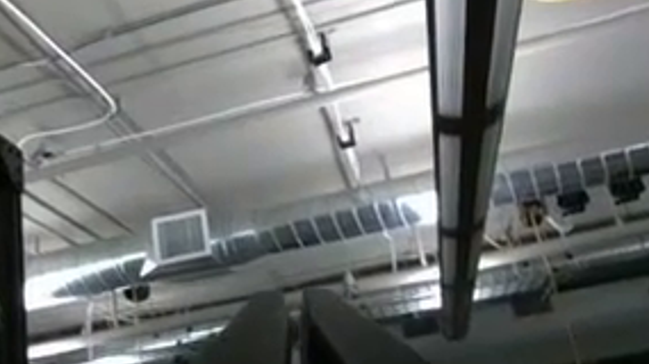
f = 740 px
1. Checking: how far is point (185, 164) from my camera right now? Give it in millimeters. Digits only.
3915
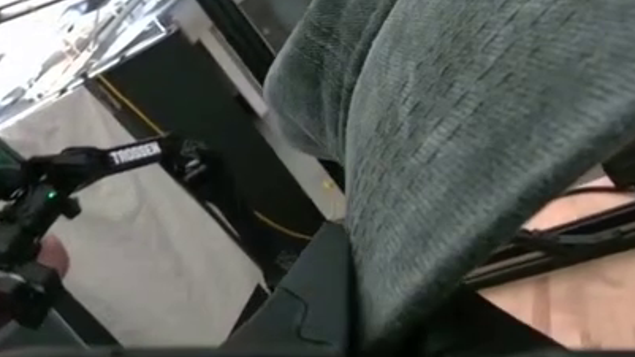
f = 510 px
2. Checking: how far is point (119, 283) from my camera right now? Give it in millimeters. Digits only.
2243
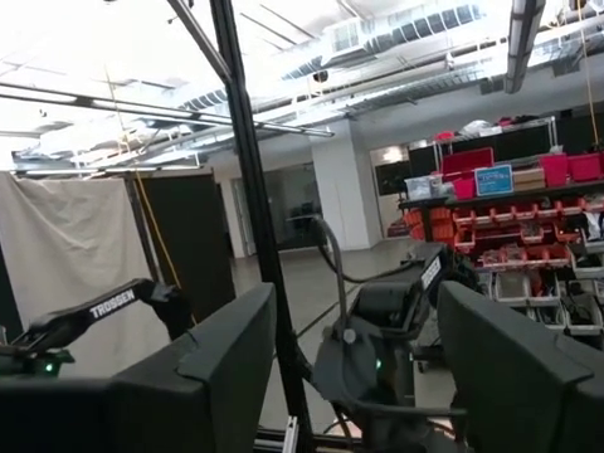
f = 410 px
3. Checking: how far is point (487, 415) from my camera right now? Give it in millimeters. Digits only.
79
